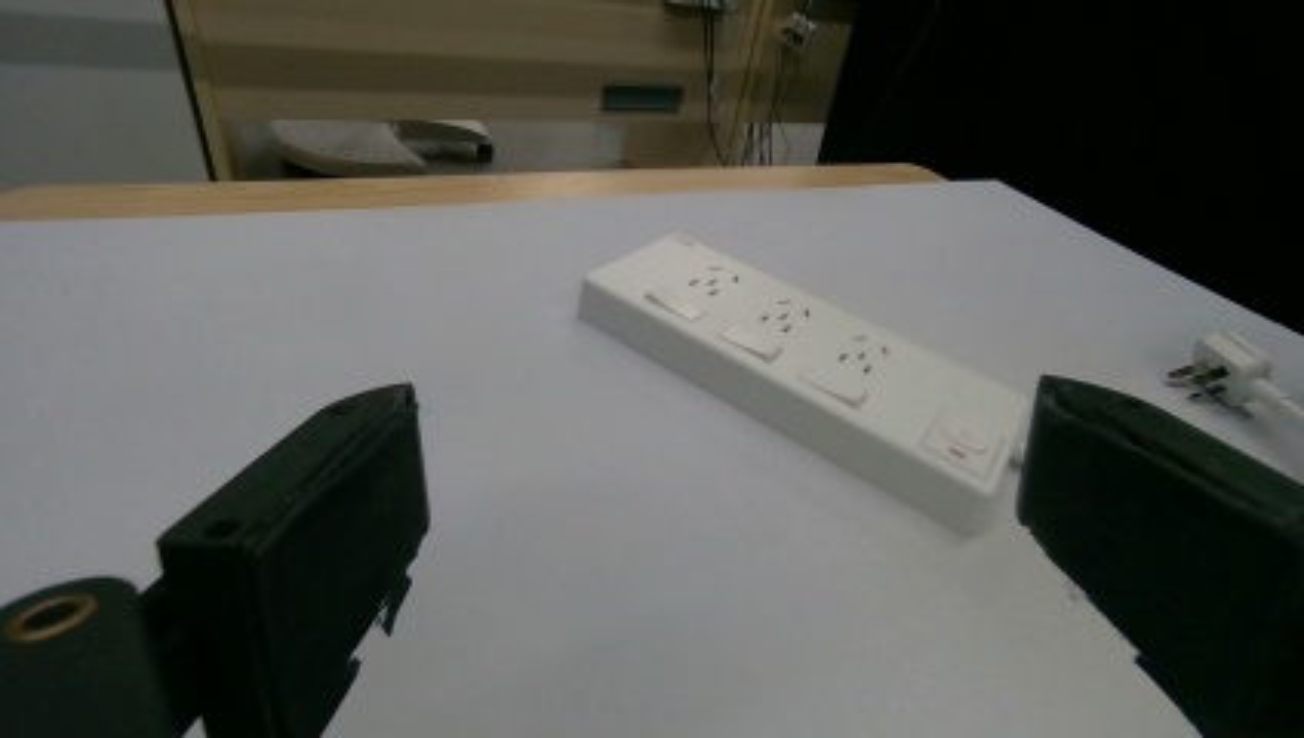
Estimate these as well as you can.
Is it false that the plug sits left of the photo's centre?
yes
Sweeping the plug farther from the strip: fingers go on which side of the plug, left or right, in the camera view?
left
